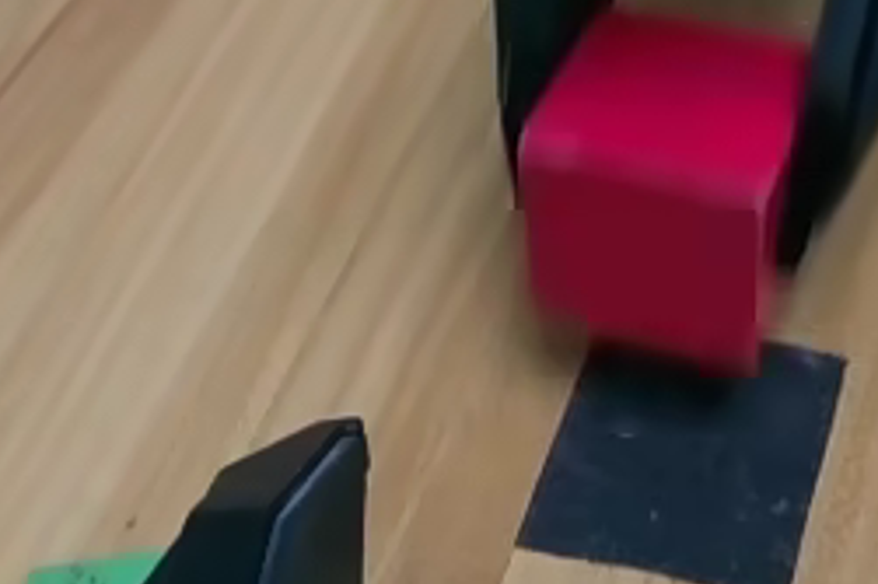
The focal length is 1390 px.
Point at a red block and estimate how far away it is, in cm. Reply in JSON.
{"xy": [652, 152], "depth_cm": 22.0}
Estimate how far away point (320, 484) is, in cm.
10.8
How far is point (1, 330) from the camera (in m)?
0.289
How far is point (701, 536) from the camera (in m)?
0.245
